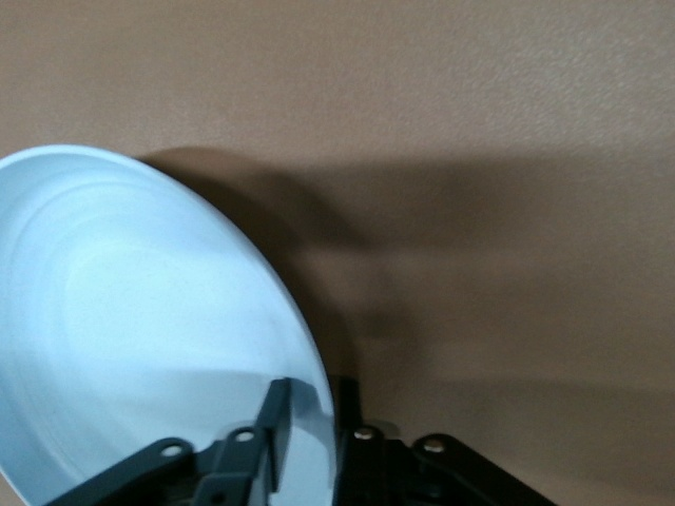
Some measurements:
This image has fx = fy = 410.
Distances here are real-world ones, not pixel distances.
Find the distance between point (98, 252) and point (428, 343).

The distance is about 14 centimeters.

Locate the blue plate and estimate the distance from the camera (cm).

(138, 326), 18 centimeters

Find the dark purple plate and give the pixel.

There isn't a dark purple plate in this view.

